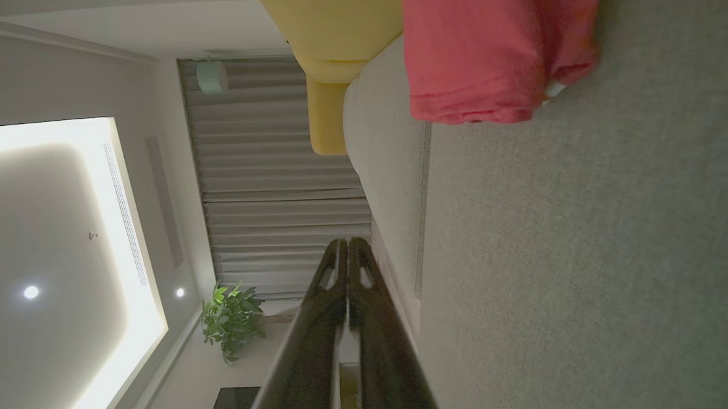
Operator: What distance is there between the garment near column 482, row 40 and the surface at column 604, row 253 in centimetres? Leave out the unit.
Robot: 11.1
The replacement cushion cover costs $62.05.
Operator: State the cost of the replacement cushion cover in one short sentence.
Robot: The replacement cushion cover costs $62.05.
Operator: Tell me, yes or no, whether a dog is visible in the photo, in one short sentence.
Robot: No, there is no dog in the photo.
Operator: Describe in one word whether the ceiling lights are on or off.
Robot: On
Operator: Camera-to-garment near column 482, row 40 range in centimetres? Leave out the unit.
Robot: 16.0
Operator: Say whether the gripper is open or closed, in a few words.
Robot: It is closed.
Operator: How far does the camera sit from the surface at column 125, row 196 in centimetres? Leave out the unit.
Robot: 272.6
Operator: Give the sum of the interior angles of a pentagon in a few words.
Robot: 540 degrees
